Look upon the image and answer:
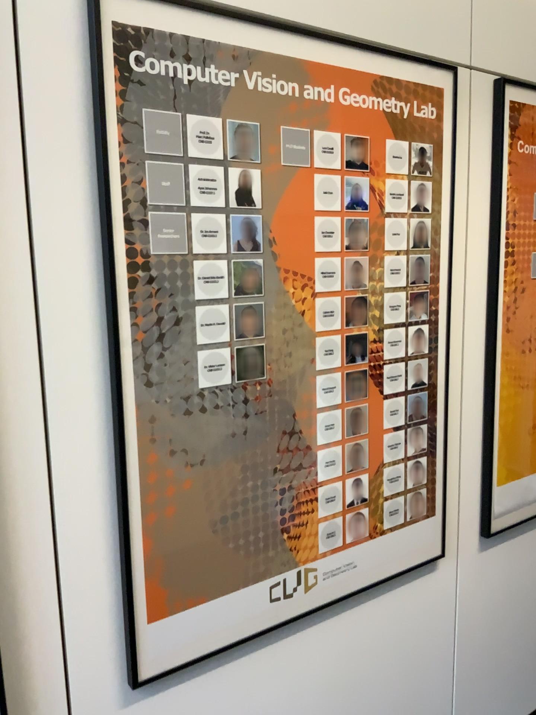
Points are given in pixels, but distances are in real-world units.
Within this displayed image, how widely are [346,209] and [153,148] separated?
0.47 m

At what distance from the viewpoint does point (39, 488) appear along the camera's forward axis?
1.05 m

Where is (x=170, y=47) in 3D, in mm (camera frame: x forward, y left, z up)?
(1075, 173, 542)

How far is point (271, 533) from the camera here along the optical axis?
1.33 meters

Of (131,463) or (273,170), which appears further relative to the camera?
(273,170)

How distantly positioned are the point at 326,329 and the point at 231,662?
77 cm

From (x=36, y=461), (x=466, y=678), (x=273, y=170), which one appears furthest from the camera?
(x=466, y=678)

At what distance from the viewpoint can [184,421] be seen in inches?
46.4

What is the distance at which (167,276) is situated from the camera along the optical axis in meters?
1.12

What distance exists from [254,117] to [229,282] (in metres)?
0.33

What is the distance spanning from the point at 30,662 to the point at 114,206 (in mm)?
830

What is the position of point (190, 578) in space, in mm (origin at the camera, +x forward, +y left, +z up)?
(1225, 158, -468)

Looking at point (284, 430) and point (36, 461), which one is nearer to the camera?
point (36, 461)

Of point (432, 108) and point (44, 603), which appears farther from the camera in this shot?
point (432, 108)

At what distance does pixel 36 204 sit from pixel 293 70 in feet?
1.95

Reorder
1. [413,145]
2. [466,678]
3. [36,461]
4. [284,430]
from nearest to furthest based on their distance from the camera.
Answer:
1. [36,461]
2. [284,430]
3. [413,145]
4. [466,678]

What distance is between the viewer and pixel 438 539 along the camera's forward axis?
168cm

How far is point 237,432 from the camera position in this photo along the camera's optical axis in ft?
4.10

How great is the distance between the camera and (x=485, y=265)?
167 cm

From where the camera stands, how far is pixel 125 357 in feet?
3.58

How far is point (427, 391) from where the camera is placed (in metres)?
1.57

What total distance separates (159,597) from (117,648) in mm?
122

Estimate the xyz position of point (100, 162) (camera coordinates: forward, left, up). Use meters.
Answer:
(1.04, 0.29, 0.33)
